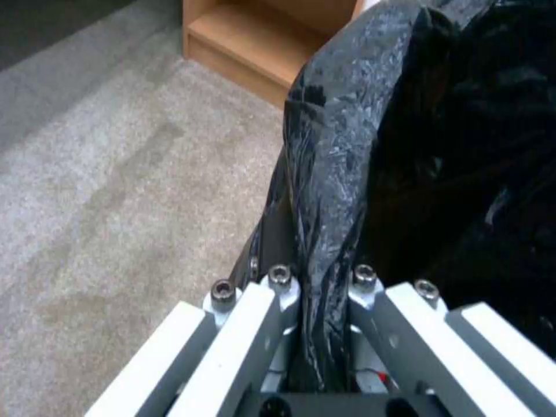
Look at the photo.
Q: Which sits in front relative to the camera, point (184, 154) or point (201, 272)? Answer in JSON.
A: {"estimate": "point (201, 272)"}
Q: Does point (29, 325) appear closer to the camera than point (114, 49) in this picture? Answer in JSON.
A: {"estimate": true}
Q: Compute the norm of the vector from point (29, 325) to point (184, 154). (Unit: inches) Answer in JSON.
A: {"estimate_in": 12.2}
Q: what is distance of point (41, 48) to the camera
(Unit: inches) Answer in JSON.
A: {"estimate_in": 24.5}
